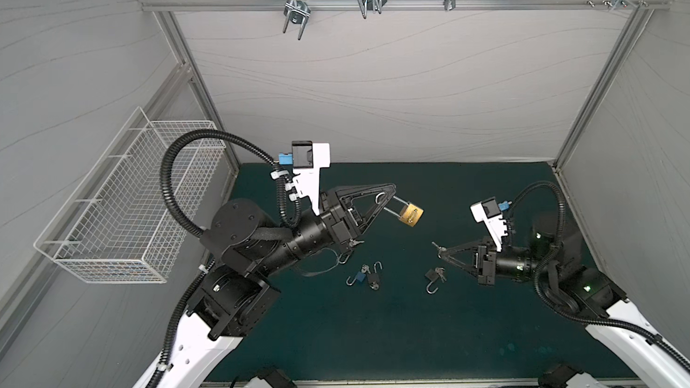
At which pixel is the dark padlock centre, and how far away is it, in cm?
(374, 283), 94.2 cm
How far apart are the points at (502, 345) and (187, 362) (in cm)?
70.9
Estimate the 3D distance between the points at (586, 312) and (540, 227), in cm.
13.7
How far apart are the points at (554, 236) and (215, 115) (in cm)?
102.5
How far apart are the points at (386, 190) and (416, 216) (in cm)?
6.1
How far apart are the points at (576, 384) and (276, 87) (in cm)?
104.3
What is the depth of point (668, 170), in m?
0.814
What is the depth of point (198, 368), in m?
0.394
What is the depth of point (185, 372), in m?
0.385
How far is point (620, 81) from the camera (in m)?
0.978
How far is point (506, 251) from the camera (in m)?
0.599
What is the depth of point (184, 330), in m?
0.404
